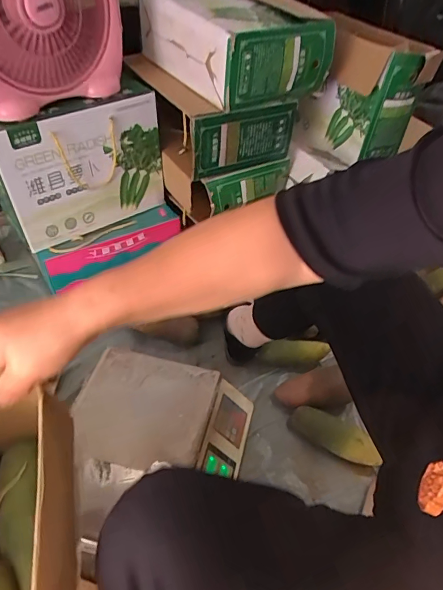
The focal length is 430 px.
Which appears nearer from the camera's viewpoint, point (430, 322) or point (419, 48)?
point (430, 322)

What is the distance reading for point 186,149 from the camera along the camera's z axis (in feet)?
3.46

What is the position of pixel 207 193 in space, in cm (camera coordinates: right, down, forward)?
(-3.3, -23.2, 101.4)

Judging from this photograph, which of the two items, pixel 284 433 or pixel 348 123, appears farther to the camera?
pixel 348 123

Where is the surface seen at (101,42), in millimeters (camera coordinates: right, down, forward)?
(-223, -470, 845)

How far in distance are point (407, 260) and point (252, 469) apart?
55.4cm

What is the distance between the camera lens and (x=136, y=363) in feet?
2.63

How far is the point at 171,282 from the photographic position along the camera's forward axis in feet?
1.10

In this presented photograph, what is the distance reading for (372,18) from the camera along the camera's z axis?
1.12 m

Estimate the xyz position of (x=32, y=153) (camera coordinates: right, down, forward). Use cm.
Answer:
(-36.5, -27.0, 86.0)

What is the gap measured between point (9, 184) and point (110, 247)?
0.782ft

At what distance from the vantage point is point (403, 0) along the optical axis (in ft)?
3.41

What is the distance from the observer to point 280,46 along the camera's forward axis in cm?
86.7

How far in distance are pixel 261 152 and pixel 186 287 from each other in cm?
76.2

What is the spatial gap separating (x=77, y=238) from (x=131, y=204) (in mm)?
152

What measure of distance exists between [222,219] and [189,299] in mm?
69

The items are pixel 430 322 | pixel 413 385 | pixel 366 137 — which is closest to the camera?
pixel 413 385

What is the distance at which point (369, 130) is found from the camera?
3.449 ft

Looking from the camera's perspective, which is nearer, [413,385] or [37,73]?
[413,385]

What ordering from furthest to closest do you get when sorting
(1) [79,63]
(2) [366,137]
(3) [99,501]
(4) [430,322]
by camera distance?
(2) [366,137] → (1) [79,63] → (4) [430,322] → (3) [99,501]

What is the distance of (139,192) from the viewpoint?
3.452ft

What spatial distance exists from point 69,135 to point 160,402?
1.843 feet

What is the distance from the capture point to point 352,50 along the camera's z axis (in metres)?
1.05
